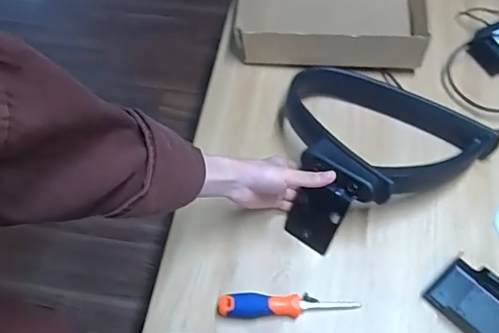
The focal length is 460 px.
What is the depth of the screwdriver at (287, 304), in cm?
60.3
